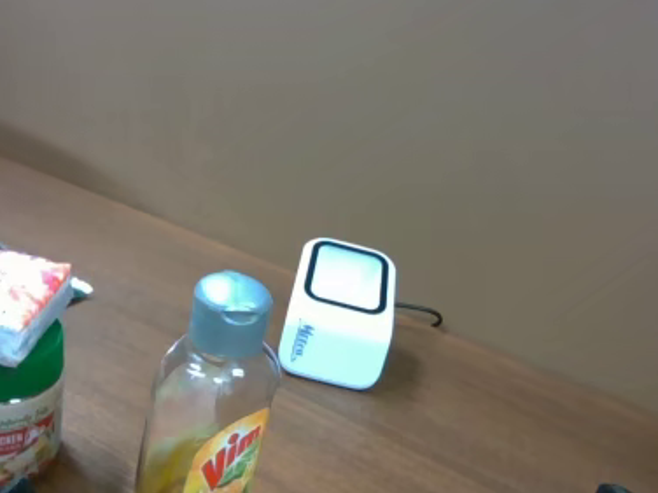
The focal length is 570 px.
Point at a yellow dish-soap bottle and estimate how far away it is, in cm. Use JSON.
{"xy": [219, 373], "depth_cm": 22.6}
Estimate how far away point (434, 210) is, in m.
0.60
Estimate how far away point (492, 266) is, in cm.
59.6
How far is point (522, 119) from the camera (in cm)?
53.9
